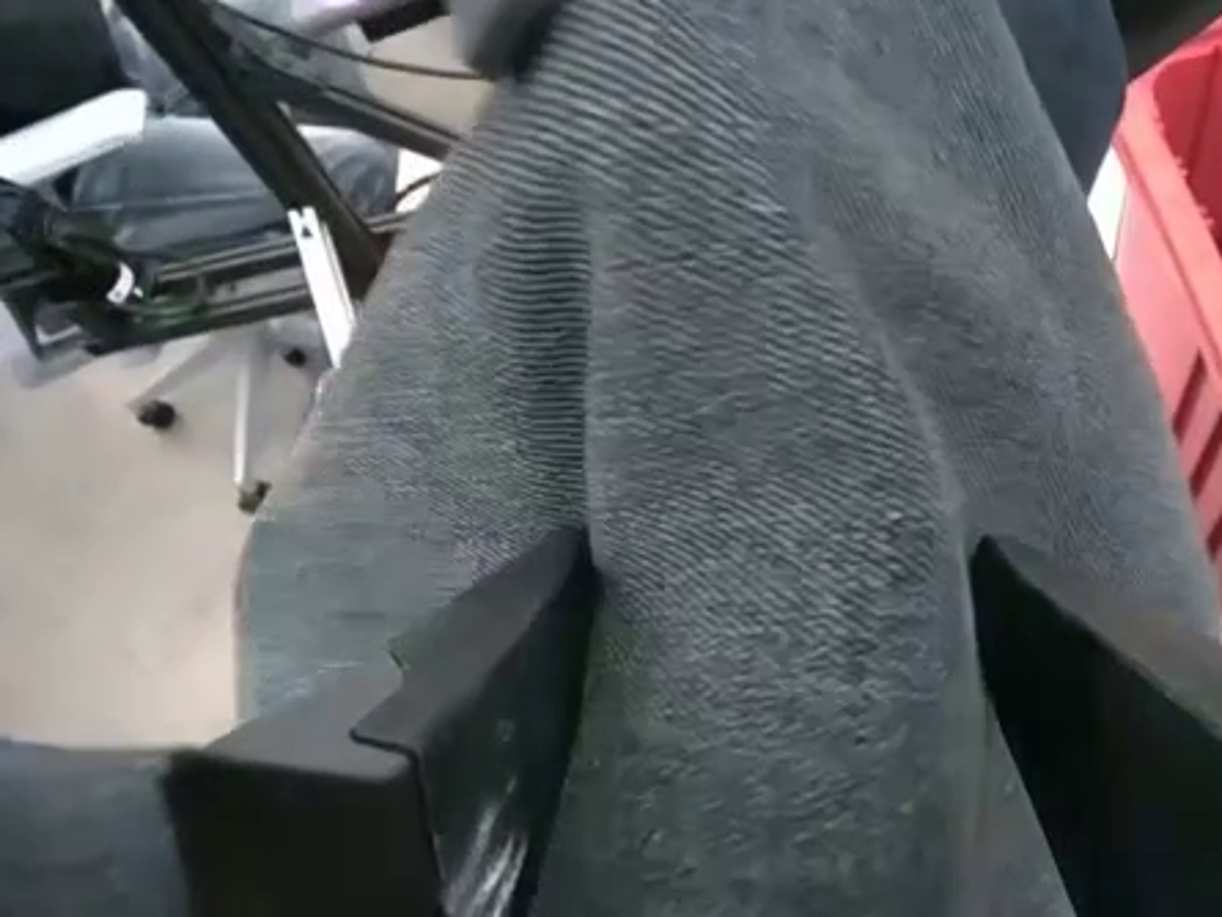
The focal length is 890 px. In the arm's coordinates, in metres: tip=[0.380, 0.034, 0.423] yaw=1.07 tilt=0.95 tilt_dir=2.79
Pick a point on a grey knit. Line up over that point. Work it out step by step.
Grey knit: at (773, 451)
Spot straight below the gripper: (784, 575)
Gap right in the image ~ 0.002 m
Gap up in the image ~ 0.005 m
Image right, in the arm's axes = (cos(yaw), sin(yaw)) = (cos(1.07), sin(1.07)) = (0.480, 0.877)
Image up, in the arm's axes = (-sin(yaw), cos(yaw)) = (-0.877, 0.480)
Move = gap right * image right + gap up * image up = 0.002 * (0.480, 0.877) + 0.005 * (-0.877, 0.480) = (-0.003, 0.004) m
Goal = tip + move = (0.380, 0.034) + (-0.003, 0.004) = (0.377, 0.038) m
Length of the move = sqrt((-0.003)**2 + 0.004**2) = 0.005 m
Lined up before the move (within 0.02 m)? 0.005 < 0.02, so yes
